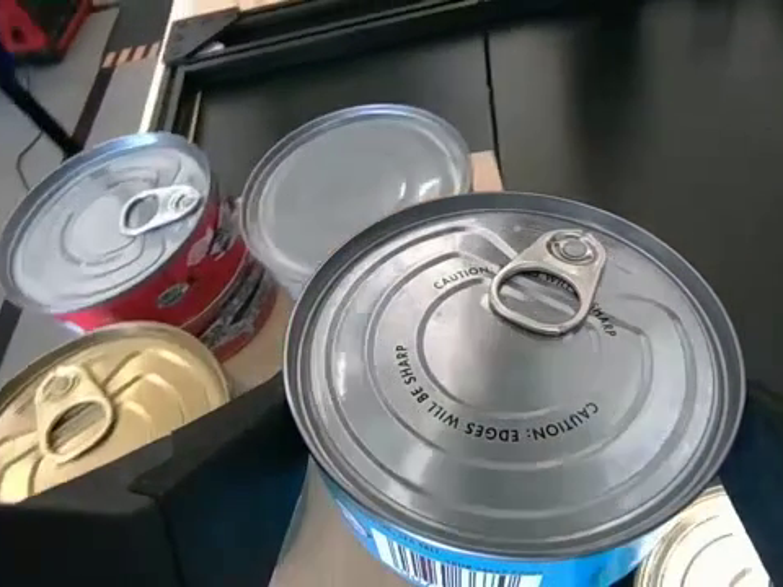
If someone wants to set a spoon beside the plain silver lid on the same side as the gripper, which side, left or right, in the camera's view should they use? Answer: Right
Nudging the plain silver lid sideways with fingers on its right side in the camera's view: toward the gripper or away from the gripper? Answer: Away from the gripper
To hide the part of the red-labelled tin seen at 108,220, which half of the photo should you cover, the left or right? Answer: Left
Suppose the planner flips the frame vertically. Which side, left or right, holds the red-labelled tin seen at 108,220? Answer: Left
